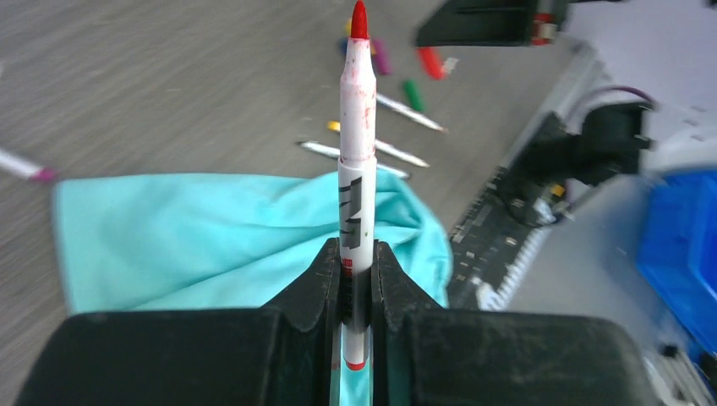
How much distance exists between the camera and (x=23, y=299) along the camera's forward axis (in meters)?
0.249

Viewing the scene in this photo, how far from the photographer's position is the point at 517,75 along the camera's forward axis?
548 mm

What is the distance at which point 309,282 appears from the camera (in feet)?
0.313

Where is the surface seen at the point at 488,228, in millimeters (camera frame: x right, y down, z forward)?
(171, 31, 479)

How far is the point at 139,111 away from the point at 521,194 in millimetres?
462

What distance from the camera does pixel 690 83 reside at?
61.1 cm

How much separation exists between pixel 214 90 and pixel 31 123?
0.133 metres

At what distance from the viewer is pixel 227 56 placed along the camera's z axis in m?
0.336

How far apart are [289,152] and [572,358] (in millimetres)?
343

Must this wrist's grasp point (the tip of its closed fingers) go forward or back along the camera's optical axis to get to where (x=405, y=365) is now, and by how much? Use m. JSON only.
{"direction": "back", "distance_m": 0.115}

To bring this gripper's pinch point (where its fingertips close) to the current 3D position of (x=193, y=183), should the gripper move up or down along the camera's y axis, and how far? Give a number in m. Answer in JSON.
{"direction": "up", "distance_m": 0.035}

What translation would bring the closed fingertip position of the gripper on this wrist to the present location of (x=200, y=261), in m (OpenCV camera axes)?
(-0.125, 0.028, 0.146)

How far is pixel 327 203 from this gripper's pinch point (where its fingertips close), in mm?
198

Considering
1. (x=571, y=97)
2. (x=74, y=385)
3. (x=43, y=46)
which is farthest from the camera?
(x=571, y=97)

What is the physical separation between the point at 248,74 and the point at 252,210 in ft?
0.437

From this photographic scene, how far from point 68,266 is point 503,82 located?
546mm

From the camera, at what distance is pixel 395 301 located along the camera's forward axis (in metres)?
0.083

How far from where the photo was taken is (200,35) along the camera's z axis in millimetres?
326

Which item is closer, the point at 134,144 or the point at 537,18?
the point at 537,18

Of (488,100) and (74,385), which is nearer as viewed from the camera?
(74,385)

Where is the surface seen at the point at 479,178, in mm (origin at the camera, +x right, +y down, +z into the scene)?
(162, -35, 485)

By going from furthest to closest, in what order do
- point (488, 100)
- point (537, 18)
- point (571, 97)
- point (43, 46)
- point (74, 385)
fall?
point (571, 97) > point (488, 100) > point (43, 46) > point (537, 18) > point (74, 385)

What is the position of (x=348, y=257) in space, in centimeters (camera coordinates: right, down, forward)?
(-0.3, 1.5, 10.6)

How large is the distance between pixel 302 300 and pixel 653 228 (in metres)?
0.810

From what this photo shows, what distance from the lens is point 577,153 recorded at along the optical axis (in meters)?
0.449

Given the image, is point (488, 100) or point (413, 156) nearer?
point (413, 156)

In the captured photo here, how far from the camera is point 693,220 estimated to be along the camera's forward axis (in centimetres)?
61.9
